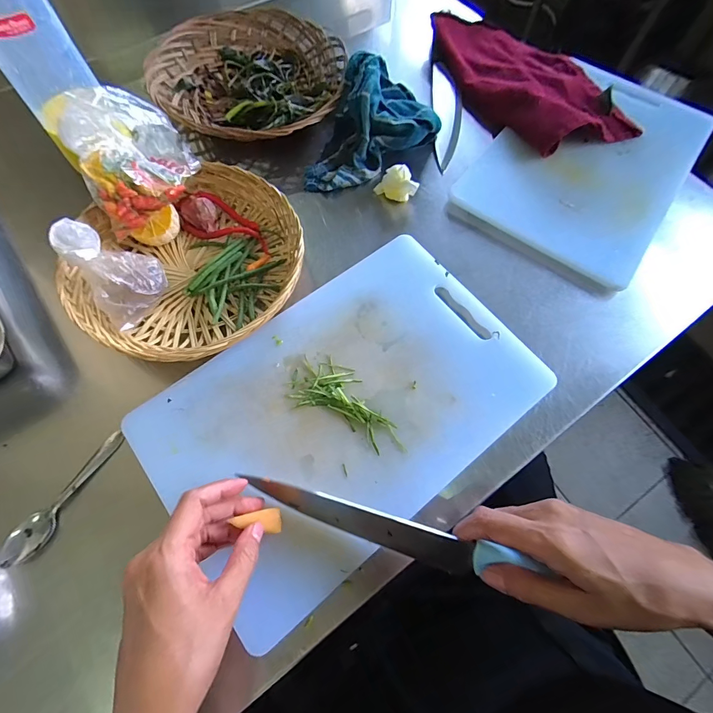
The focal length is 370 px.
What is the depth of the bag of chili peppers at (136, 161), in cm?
36.6
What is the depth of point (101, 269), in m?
0.314
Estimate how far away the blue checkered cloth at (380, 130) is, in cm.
43.7
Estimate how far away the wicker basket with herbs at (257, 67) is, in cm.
47.6
